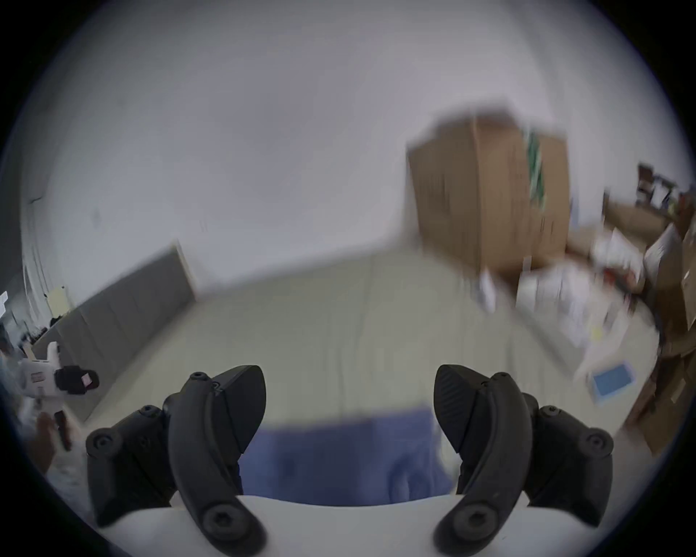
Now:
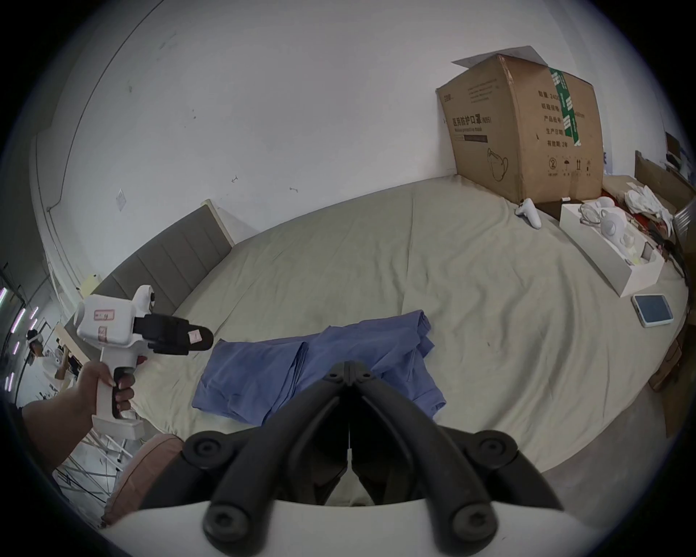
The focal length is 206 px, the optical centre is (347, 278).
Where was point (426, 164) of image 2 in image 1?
[389, 230]
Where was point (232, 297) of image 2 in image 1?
[190, 359]
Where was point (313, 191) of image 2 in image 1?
[278, 250]
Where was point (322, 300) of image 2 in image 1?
[272, 383]
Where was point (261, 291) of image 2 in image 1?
[216, 359]
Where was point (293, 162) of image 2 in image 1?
[261, 219]
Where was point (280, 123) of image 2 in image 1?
[253, 178]
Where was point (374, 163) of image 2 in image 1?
[339, 228]
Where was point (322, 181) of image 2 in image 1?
[287, 241]
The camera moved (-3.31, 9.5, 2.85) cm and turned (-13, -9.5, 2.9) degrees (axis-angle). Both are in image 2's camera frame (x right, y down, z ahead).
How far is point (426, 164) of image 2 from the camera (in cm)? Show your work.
Same point in image 1: (389, 230)
Lens distortion: too large to triangulate
Depth by eye ≈ 97.0 cm
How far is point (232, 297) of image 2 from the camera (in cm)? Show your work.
Same point in image 1: (190, 359)
Lens distortion: too large to triangulate
Depth by eye ≈ 60.6 cm
